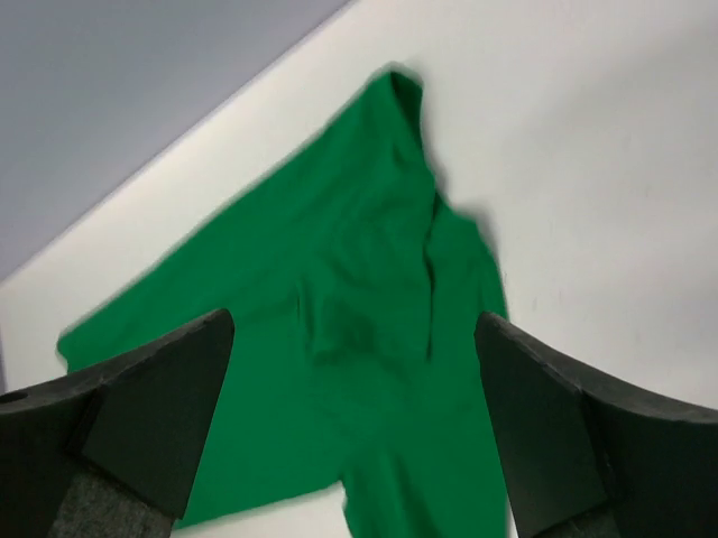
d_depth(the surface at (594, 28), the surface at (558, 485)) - 10 inches.
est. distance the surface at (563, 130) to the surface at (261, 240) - 12 inches.
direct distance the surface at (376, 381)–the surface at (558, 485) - 13 inches.
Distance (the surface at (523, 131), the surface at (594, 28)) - 4 inches.
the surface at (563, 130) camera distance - 14 inches.
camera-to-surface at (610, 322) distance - 13 inches.
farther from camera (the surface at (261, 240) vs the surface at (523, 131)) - The surface at (261, 240).
